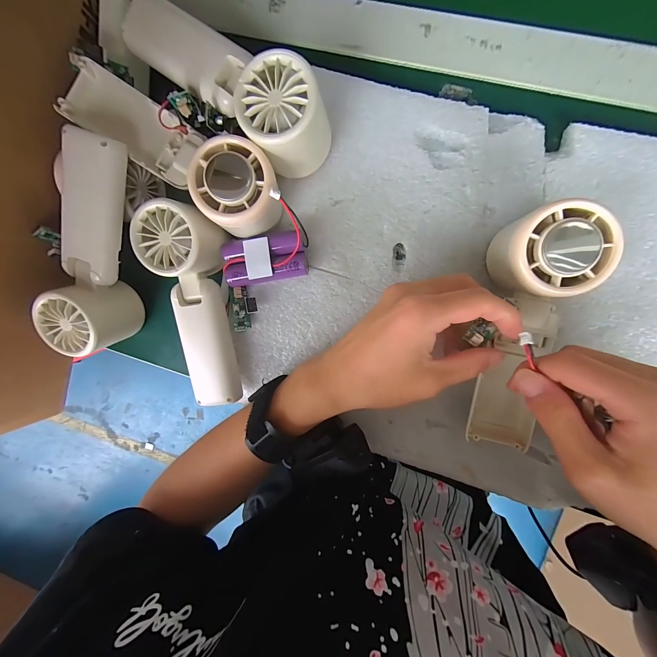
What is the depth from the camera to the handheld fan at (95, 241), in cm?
23.4
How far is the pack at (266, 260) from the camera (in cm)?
23.7
